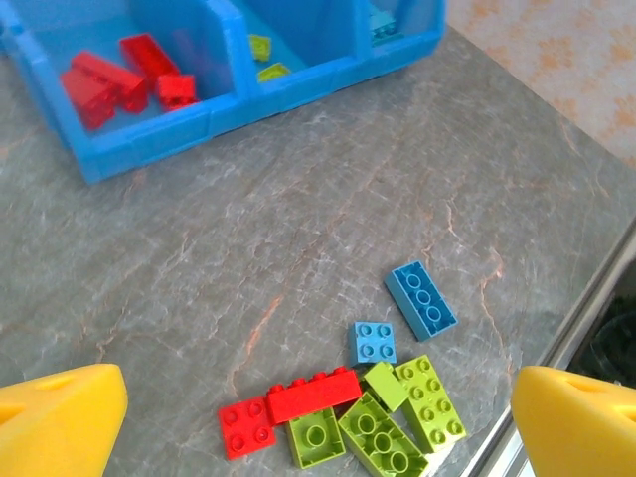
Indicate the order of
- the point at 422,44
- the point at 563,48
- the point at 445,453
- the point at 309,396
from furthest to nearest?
the point at 563,48, the point at 422,44, the point at 445,453, the point at 309,396

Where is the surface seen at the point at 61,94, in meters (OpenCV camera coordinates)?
(-0.169, -0.097, 0.260)

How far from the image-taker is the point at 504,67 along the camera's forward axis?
0.61m

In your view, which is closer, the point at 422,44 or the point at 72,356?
the point at 72,356

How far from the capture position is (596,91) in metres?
0.58

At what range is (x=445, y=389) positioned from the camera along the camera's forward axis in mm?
321

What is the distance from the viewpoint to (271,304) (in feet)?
1.05

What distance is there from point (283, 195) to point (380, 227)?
100mm

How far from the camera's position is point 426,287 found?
348 millimetres

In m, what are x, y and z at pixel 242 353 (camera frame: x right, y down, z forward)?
(-0.053, 0.086, 0.296)

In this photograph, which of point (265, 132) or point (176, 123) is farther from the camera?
point (265, 132)

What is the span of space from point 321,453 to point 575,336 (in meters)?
0.28

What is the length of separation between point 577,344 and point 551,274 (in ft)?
0.24

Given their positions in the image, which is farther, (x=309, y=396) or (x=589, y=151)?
(x=589, y=151)

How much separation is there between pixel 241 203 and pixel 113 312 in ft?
0.47

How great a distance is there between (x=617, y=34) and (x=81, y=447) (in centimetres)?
73.0

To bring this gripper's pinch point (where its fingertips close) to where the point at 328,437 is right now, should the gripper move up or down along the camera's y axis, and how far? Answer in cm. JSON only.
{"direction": "down", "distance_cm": 10.3}

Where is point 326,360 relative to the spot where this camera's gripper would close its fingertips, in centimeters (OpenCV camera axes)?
(0.9, 6.1, 21.6)

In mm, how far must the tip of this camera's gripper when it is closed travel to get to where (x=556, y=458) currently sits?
52

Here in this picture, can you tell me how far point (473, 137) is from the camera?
1.635 feet

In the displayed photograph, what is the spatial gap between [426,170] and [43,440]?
43.3 cm

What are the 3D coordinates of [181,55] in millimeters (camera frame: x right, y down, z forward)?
(-134, -187, 394)

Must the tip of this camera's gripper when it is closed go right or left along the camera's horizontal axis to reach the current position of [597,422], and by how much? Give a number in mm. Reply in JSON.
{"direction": "right", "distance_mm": 48}

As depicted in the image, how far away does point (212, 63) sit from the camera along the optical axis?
1.160ft

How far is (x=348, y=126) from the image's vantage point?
451 millimetres

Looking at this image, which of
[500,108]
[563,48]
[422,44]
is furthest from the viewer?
[563,48]

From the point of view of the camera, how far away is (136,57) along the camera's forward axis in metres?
0.39
